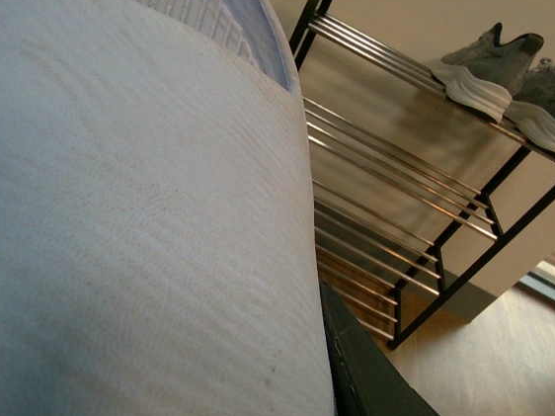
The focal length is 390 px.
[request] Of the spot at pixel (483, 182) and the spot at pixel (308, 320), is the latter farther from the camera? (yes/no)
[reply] No.
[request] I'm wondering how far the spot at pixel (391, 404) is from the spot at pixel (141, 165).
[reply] 55 millimeters.
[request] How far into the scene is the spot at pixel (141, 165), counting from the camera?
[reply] 63 millimeters.
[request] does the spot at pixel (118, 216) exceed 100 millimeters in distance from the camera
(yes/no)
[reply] No.
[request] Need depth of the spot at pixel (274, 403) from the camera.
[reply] 61 millimeters.
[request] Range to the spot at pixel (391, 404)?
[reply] 62 millimeters.
